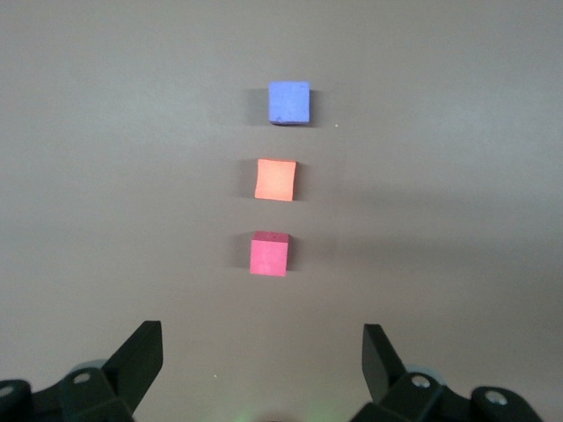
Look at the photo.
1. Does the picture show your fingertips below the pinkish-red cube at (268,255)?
Yes.
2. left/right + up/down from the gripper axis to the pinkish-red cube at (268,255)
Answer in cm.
The alignment correction needed for the pinkish-red cube at (268,255) in the gripper frame is 1.6 centimetres to the left and 4.0 centimetres down.
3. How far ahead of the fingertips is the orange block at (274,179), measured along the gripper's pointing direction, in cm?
Around 38.6 centimetres to go.
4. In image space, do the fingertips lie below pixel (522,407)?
No.
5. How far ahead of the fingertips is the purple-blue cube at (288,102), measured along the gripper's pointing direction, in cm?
Around 37.1 centimetres to go.
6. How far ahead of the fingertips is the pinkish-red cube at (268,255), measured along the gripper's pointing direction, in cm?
Around 39.8 centimetres to go.
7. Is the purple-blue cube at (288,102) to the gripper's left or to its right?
Easy: right.
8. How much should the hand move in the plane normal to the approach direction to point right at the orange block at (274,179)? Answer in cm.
The alignment correction needed for the orange block at (274,179) in gripper coordinates is 0.5 centimetres to the left and 8.4 centimetres up.
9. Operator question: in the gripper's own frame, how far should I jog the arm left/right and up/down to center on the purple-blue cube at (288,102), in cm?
You'd move 1.7 centimetres to the right and 20.1 centimetres up.
